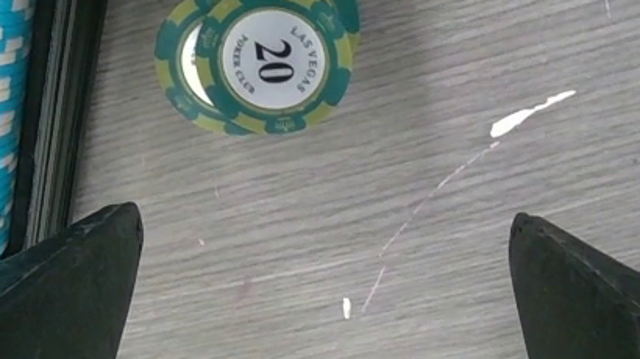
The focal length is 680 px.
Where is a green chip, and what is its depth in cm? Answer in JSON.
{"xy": [272, 42], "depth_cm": 16.9}
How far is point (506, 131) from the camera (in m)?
0.202
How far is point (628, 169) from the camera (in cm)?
20.6
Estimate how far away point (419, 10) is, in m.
0.187
